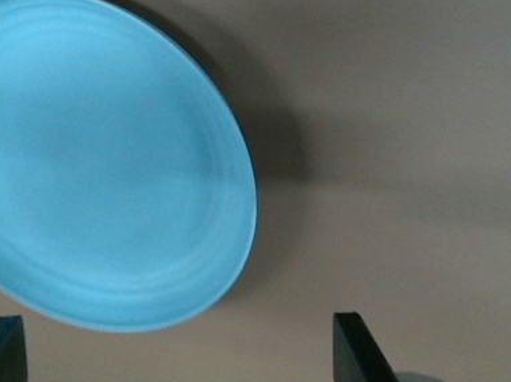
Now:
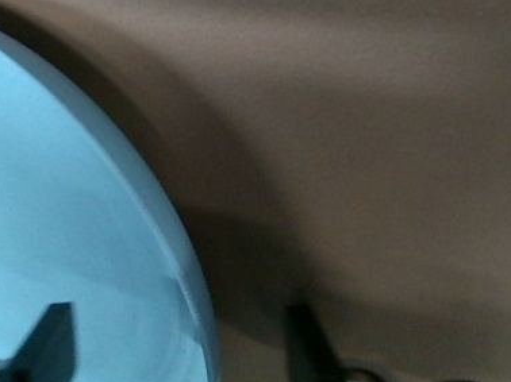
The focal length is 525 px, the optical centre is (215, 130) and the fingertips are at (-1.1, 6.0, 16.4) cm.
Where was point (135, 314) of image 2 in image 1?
[184, 192]
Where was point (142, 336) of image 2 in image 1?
[189, 207]
